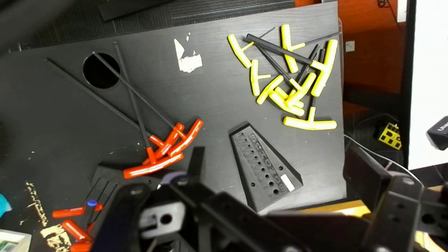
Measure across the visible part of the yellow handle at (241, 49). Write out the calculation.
Real size ≈ 4.0 cm
Opposite edges: (234, 53), (250, 45)
Size in pixels = √((250 - 234)² + (53 - 45)²) = 18 px
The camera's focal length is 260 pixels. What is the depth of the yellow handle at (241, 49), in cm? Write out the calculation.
Distance from the camera = focal length · real size / size in pixels = 260 · 4.0 / 18 = 57.8 cm
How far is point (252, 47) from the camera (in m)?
0.57
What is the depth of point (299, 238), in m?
0.08
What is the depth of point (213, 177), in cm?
63.3
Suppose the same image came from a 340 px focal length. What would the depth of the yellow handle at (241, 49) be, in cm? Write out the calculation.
Distance from the camera = focal length · real size / size in pixels = 340 · 4.0 / 18 = 75.6 cm
